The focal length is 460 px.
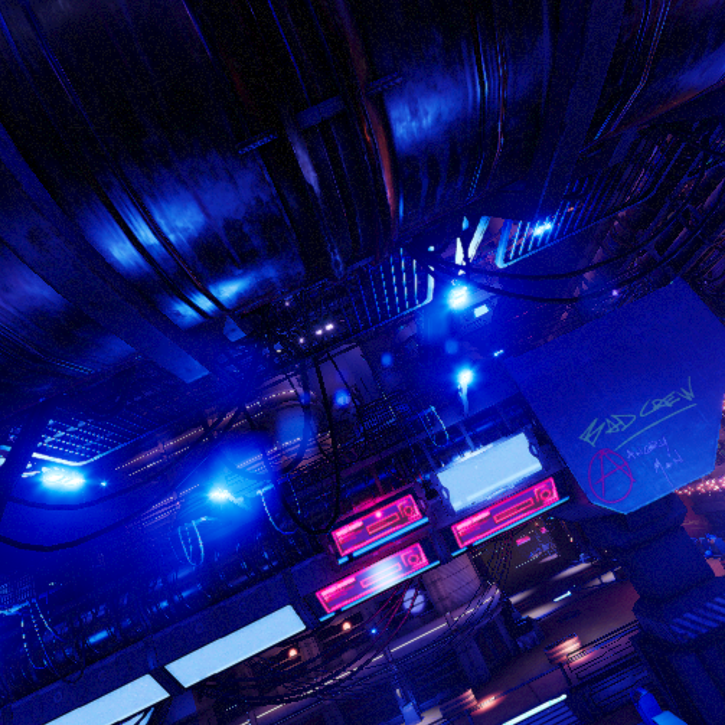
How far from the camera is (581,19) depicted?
157cm

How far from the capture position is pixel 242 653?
1524 cm

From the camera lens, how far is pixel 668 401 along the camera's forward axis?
15284 mm

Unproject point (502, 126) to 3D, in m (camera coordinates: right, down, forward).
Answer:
(0.59, -0.99, 1.97)

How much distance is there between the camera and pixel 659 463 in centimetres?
1461

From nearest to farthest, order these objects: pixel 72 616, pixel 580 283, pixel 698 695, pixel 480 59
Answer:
pixel 480 59
pixel 698 695
pixel 72 616
pixel 580 283

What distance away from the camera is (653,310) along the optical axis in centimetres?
1654

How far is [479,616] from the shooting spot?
3136cm

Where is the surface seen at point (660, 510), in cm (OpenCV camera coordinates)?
(1090, 545, 1654)

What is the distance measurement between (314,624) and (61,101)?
16.9 m

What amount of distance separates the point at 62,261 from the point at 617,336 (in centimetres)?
1797

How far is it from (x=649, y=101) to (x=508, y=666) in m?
37.3

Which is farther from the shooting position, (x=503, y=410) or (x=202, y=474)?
(x=202, y=474)

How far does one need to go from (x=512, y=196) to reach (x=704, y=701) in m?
19.0

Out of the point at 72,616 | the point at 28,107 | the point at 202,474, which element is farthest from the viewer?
the point at 202,474

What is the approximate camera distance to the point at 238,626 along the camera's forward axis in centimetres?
1478

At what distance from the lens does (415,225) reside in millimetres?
2490

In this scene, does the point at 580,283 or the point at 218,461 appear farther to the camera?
the point at 218,461

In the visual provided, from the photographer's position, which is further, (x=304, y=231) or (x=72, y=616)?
(x=72, y=616)

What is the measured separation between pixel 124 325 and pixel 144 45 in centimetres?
94

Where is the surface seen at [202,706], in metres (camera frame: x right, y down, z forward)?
(-10.19, 22.03, 28.86)

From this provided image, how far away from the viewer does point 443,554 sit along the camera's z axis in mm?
15409

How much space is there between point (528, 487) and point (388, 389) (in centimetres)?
3159
